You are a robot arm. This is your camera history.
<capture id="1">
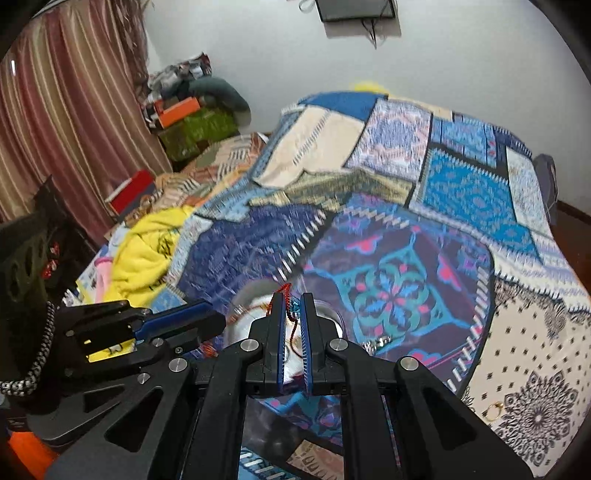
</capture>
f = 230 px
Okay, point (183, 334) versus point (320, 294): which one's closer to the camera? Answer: Point (183, 334) is closer to the camera.
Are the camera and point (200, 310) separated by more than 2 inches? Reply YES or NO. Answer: YES
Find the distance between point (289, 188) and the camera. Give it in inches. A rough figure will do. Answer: Roughly 17 inches from the viewpoint.
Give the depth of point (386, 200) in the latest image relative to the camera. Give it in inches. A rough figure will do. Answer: 11 inches or so.
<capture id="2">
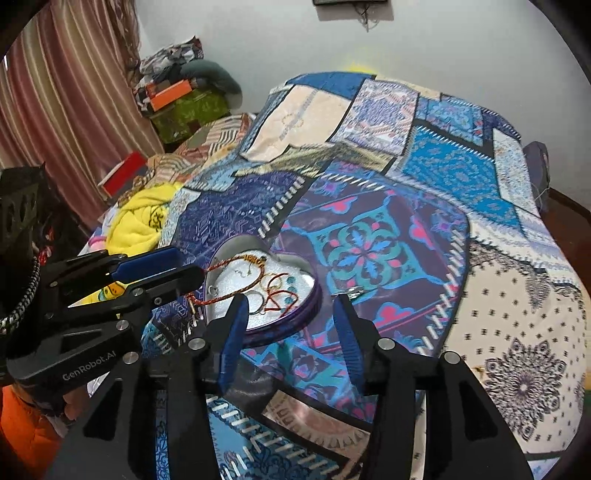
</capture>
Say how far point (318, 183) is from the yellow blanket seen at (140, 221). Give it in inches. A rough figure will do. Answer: I'd say 16 inches.
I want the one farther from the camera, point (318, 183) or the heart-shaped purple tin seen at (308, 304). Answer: Probably point (318, 183).
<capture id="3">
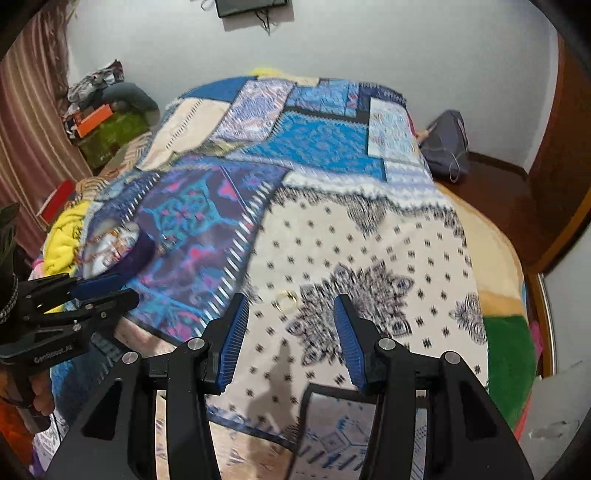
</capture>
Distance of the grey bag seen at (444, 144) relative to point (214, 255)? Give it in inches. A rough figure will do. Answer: Roughly 52 inches in a straight line.
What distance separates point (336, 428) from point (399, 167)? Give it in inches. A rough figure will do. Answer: It comes to 17 inches.
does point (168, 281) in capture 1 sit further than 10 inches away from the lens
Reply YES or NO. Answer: YES
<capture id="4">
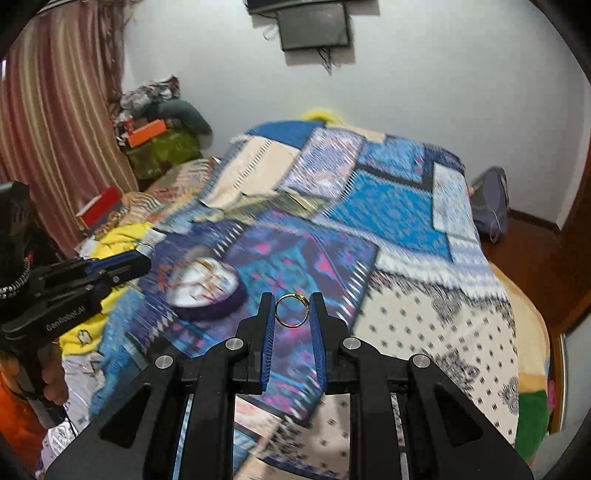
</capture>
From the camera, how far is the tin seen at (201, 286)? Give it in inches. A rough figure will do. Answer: About 11 inches.
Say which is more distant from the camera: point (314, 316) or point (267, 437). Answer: Looks like point (267, 437).
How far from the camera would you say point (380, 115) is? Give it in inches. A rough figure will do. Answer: Maybe 45 inches.
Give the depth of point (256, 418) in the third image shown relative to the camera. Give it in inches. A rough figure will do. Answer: I'd estimate 5 inches.
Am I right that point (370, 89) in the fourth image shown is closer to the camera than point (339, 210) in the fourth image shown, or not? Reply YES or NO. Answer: NO
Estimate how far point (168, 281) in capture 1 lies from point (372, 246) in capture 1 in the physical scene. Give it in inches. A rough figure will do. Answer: About 13 inches apart.
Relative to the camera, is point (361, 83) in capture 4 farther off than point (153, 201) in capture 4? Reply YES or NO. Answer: YES
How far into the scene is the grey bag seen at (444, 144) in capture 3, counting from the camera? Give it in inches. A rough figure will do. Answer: That's 40 inches.
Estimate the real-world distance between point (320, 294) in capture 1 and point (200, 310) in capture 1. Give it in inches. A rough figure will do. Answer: Approximately 5 inches.
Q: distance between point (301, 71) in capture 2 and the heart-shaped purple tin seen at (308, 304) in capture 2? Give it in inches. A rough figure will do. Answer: About 58 inches.
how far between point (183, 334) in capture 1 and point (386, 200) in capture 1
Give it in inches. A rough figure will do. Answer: Best guess: 11 inches.
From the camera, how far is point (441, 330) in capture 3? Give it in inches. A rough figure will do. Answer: 5 inches.
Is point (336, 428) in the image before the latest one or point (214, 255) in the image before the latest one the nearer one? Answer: That would be point (336, 428) in the image before the latest one.
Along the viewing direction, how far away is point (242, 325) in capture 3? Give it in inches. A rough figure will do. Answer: 4 inches from the camera.
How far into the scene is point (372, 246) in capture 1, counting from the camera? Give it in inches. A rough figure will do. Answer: It's roughly 9 inches from the lens.
